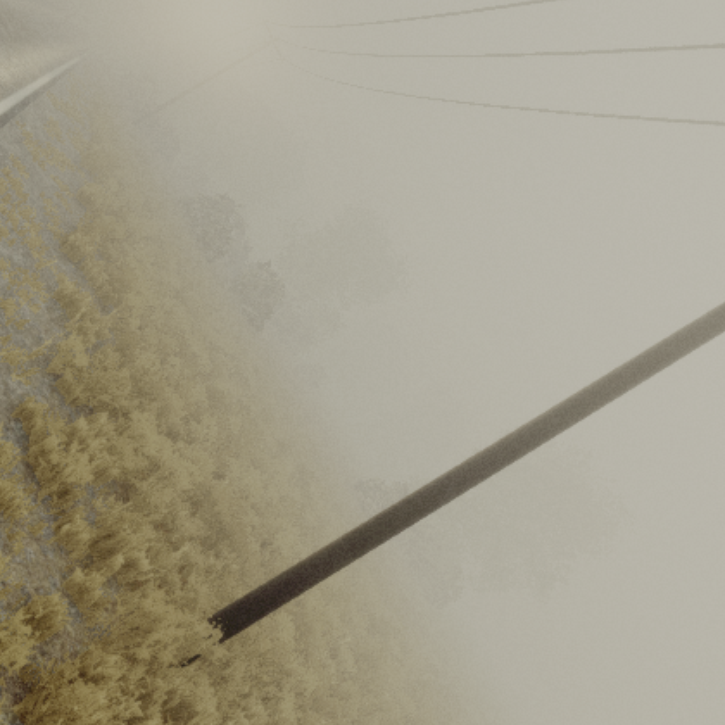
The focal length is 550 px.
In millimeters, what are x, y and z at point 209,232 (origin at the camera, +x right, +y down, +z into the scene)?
(-8535, -7227, 29573)

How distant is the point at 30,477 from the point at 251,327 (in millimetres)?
25080

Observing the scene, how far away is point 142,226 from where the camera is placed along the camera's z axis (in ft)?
52.7

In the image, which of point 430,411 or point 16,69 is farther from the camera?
point 430,411

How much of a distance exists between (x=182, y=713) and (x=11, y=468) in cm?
278

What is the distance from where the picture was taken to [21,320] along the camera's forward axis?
6204 millimetres

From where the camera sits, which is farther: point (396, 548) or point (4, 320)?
point (396, 548)

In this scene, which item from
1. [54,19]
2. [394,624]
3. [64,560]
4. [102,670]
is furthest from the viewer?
[54,19]

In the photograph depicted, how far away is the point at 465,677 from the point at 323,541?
16.4 meters

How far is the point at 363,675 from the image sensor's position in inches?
432

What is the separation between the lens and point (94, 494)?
5.67m

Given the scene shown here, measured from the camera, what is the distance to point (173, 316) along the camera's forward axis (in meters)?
13.4

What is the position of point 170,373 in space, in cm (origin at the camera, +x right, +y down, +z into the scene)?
(-379, 21, 1045)

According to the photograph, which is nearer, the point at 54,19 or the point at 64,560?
the point at 64,560

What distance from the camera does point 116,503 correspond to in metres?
5.85

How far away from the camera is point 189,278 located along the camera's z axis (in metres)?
19.4

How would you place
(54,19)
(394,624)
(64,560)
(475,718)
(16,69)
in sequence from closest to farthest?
1. (64,560)
2. (16,69)
3. (394,624)
4. (475,718)
5. (54,19)
